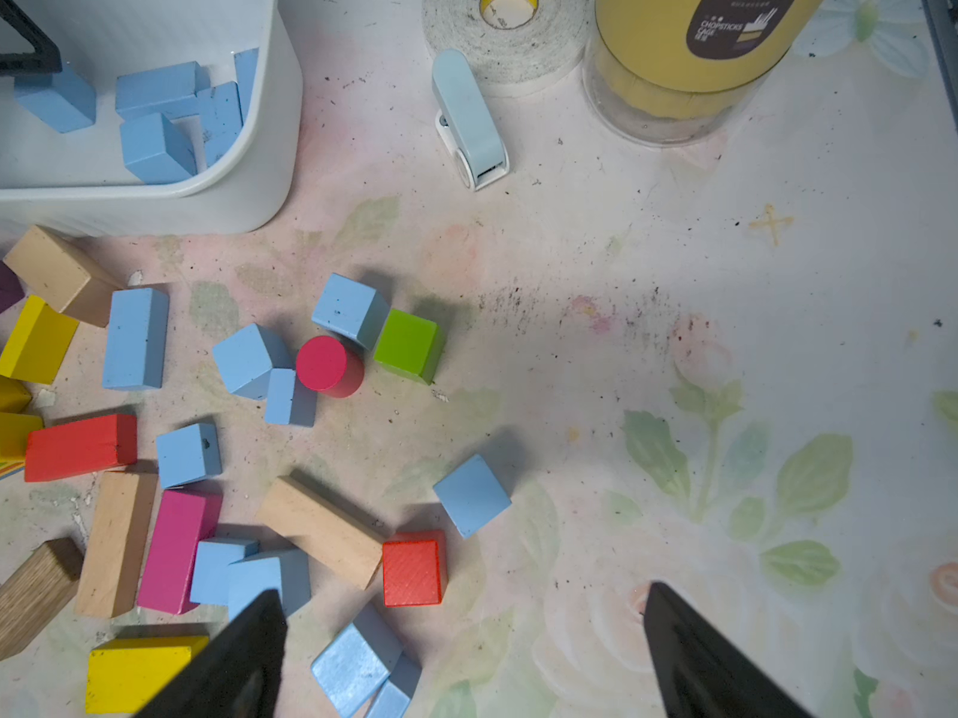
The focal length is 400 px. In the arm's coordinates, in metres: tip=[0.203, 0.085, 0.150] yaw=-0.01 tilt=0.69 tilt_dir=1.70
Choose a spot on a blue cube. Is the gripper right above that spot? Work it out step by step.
Blue cube: at (471, 495)
Going straight down, the gripper lands at: (482, 531)
Offset right in the image ≈ -0.006 m
Offset up in the image ≈ 0.016 m
Image right, in the arm's axes = (cos(yaw), sin(yaw)) = (cos(-0.01), sin(-0.01)) = (1.000, -0.010)
Image up, in the arm's axes = (-sin(yaw), cos(yaw)) = (0.010, 1.000)
Move = offset right · image right + offset up · image up = -0.006 · (1.000, -0.010) + 0.016 · (0.010, 1.000) = (-0.006, 0.016) m
Goal = tip + move = (0.203, 0.085) + (-0.006, 0.016) = (0.197, 0.101) m
Length of the move = √((-0.006)² + 0.016²) = 0.017 m
Lined up (within 0.02 m)? 0.017 < 0.02, so yes
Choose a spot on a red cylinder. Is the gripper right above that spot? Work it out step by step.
Red cylinder: at (332, 370)
Going straight down, the gripper lands at: (482, 531)
Offset right in the image ≈ -0.084 m
Offset up in the image ≈ 0.078 m
Image right, in the arm's axes = (cos(yaw), sin(yaw)) = (cos(-0.01), sin(-0.01)) = (1.000, -0.010)
Image up, in the arm's axes = (-sin(yaw), cos(yaw)) = (0.010, 1.000)
Move = offset right · image right + offset up · image up = -0.084 · (1.000, -0.010) + 0.078 · (0.010, 1.000) = (-0.083, 0.079) m
Goal = tip + move = (0.203, 0.085) + (-0.083, 0.079) = (0.120, 0.164) m
Length of the move = √((-0.083)² + 0.079²) = 0.115 m
Lined up (within 0.02 m)? 0.115 ≥ 0.02, so no
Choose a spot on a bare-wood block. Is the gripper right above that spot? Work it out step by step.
Bare-wood block: at (40, 587)
Going straight down, the gripper lands at: (482, 531)
Offset right in the image ≈ -0.261 m
Offset up in the image ≈ -0.037 m
Image right, in the arm's axes = (cos(yaw), sin(yaw)) = (cos(-0.01), sin(-0.01)) = (1.000, -0.010)
Image up, in the arm's axes = (-sin(yaw), cos(yaw)) = (0.010, 1.000)
Move = offset right · image right + offset up · image up = -0.261 · (1.000, -0.010) + (-0.037) · (0.010, 1.000) = (-0.261, -0.034) m
Goal = tip + move = (0.203, 0.085) + (-0.261, -0.034) = (-0.058, 0.051) m
Length of the move = √((-0.261)² + (-0.034)²) = 0.263 m
Lined up (within 0.02 m)? 0.263 ≥ 0.02, so no
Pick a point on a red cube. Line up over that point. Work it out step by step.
Red cube: at (411, 551)
Going straight down, the gripper lands at: (482, 531)
Offset right in the image ≈ -0.037 m
Offset up in the image ≈ -0.010 m
Image right, in the arm's axes = (cos(yaw), sin(yaw)) = (cos(-0.01), sin(-0.01)) = (1.000, -0.010)
Image up, in the arm's axes = (-sin(yaw), cos(yaw)) = (0.010, 1.000)
Move = offset right · image right + offset up · image up = -0.037 · (1.000, -0.010) + (-0.010) · (0.010, 1.000) = (-0.037, -0.010) m
Goal = tip + move = (0.203, 0.085) + (-0.037, -0.010) = (0.166, 0.075) m
Length of the move = √((-0.037)² + (-0.010)²) = 0.038 m
Lined up to begin with (within 0.02 m)? 0.038 ≥ 0.02, so no
